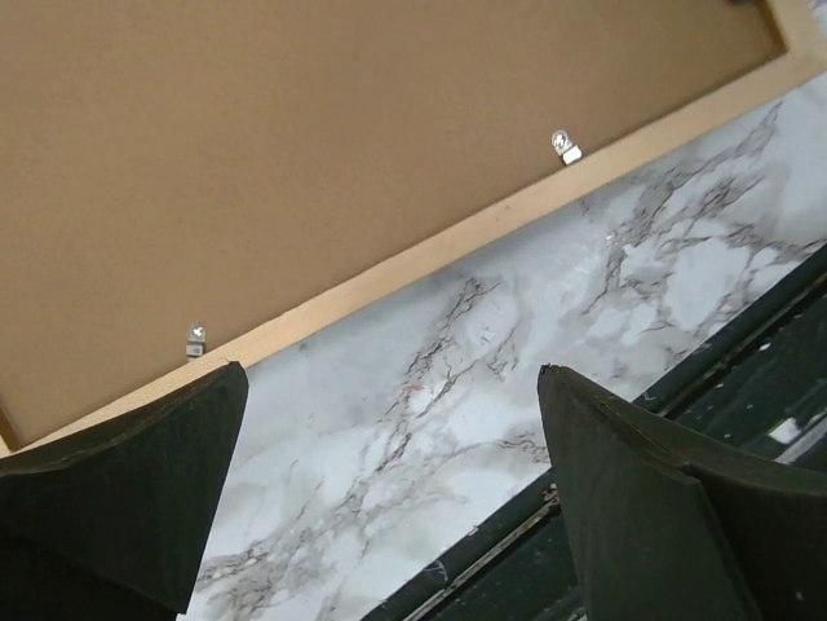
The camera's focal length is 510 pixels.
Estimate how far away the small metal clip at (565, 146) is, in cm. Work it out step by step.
True size ≈ 1.8 cm
Endpoints: (555, 132), (575, 160)
Apparent size = √((575 - 555)² + (160 - 132)²) = 34 px
Depth = focal length × true size / apparent size = 510 × 1.8 / 34 = 27.0 cm
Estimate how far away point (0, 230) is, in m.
0.26
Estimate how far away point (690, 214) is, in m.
0.29
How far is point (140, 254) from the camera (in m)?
0.27
